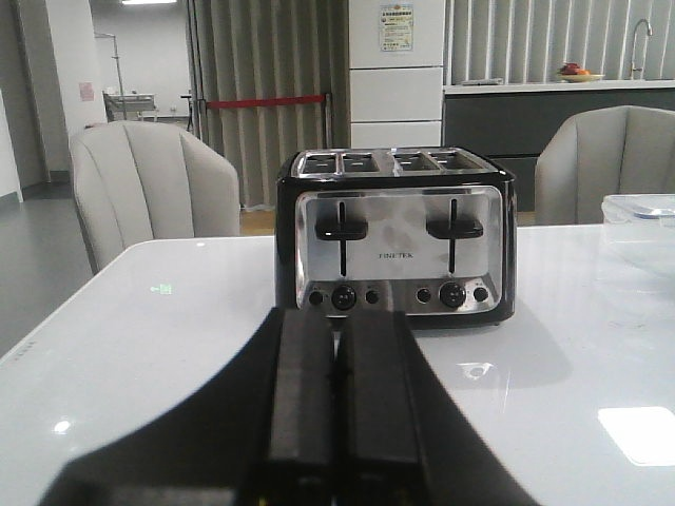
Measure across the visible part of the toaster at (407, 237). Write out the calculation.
Physical size ≈ 24.7 cm
Edges: (276, 237), (514, 237)
Size in the image = 514 - 276 = 238 px
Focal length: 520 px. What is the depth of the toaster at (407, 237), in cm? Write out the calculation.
Distance from the camera = focal length * physical size / size in the image = 520 * 24.7 / 238 = 54.0 cm
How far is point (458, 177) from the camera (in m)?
0.52
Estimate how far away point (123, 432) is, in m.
0.43
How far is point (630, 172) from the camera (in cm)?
163.2
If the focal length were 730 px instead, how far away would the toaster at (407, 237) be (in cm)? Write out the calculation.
Distance from the camera = focal length * physical size / size in the image = 730 * 24.7 / 238 = 75.8 cm
